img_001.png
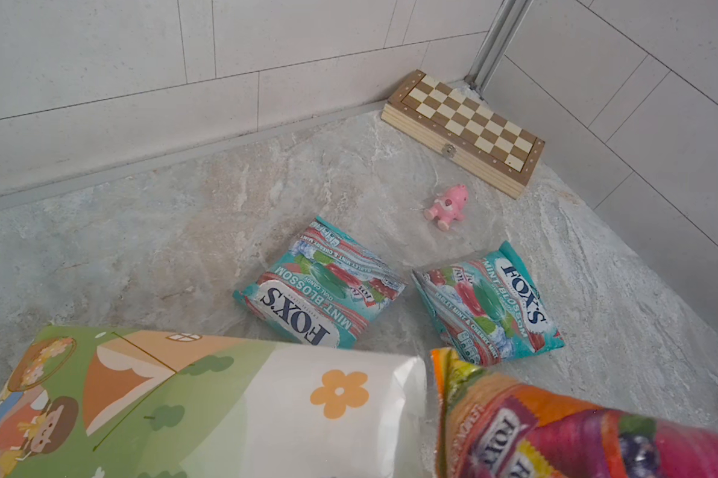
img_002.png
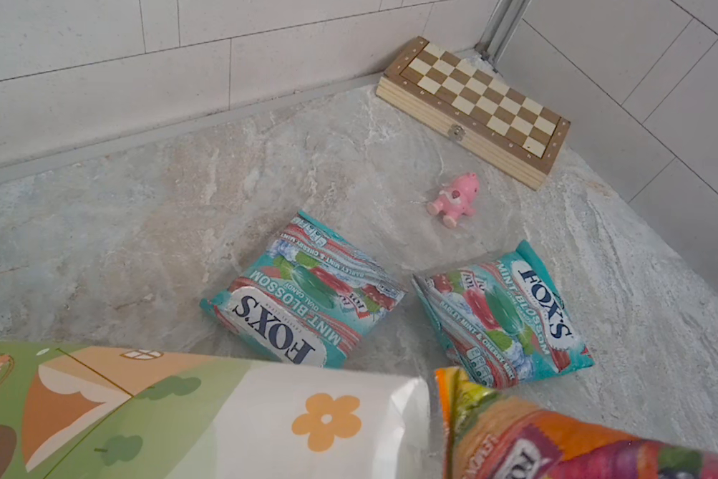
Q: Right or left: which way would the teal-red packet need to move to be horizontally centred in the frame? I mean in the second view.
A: Left.
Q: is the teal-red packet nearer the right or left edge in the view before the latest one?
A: Right.
